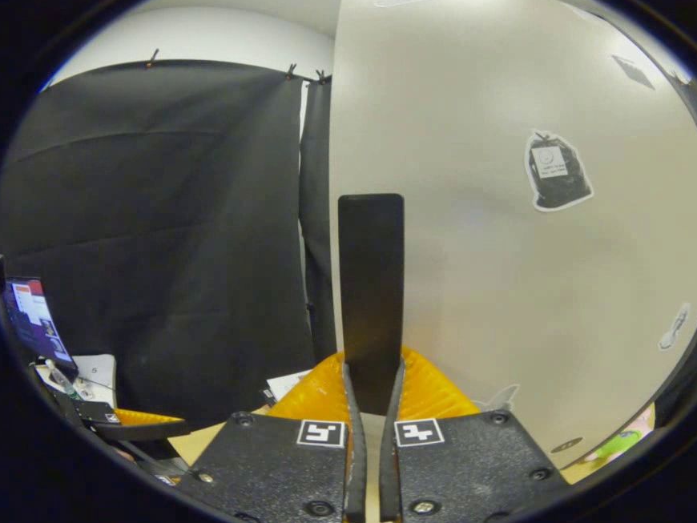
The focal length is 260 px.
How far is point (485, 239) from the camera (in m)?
0.123
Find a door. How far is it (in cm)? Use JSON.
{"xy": [520, 237], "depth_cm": 11.6}
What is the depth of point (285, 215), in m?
0.517
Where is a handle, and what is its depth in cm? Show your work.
Position in the image: (372, 293)
Endpoints: (341, 304), (403, 304)
Size in the image = 403 - 341 = 62 px
Actual size ≈ 2.8 cm
Distance = focal length * actual size / size in the image = 260 * 2.8 / 62 = 11.7 cm
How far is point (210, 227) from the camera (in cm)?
42.7
